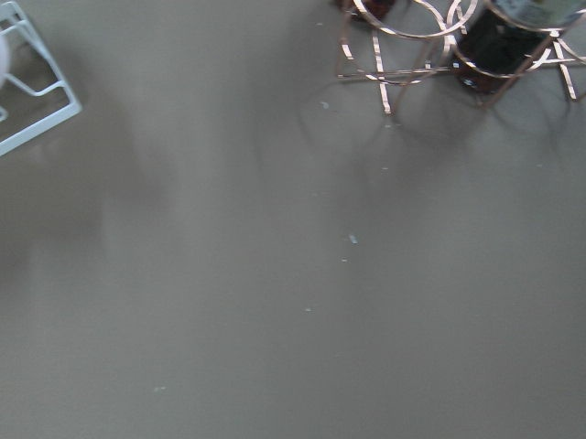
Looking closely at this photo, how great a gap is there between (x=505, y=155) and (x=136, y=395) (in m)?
0.38

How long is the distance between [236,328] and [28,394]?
0.569 feet

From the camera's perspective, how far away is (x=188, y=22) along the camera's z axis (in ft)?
1.36

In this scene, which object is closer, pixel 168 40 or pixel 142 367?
pixel 142 367

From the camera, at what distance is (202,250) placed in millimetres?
367

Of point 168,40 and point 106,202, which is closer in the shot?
point 106,202

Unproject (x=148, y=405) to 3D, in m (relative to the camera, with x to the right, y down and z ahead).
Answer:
(-0.115, 0.146, 0.339)

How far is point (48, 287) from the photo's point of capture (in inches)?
14.13

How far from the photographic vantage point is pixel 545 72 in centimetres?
40.7

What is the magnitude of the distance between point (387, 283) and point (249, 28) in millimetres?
275

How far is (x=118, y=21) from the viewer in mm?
415

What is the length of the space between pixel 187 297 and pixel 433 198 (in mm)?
231

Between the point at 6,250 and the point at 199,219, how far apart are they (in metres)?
0.17

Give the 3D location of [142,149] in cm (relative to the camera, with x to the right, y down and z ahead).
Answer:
(-13.7, -6.6, 38.6)

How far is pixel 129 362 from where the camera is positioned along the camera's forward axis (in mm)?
346

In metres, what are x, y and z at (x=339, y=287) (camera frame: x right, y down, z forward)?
(0.039, 0.056, 0.360)

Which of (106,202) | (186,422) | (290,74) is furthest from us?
(290,74)

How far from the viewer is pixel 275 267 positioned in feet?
1.19

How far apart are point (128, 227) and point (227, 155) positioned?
0.11 metres

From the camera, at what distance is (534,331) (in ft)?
1.16

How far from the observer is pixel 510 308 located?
1.173 feet

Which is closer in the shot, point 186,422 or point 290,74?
point 186,422

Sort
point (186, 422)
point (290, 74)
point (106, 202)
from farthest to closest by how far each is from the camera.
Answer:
point (290, 74)
point (106, 202)
point (186, 422)
